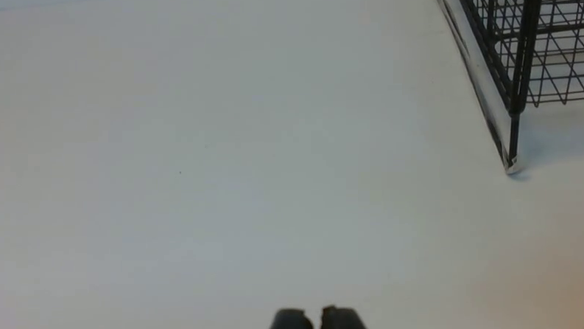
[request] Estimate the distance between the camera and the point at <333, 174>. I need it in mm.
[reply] Roughly 358 mm.
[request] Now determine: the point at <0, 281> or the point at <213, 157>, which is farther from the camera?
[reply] The point at <213, 157>.
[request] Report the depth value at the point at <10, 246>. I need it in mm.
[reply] Roughly 340 mm.
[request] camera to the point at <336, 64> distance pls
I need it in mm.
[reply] Roughly 444 mm.
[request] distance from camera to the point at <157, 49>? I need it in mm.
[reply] Roughly 486 mm.
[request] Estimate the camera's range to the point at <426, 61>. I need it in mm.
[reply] Roughly 436 mm.
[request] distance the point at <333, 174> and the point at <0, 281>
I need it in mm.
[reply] Roughly 175 mm.
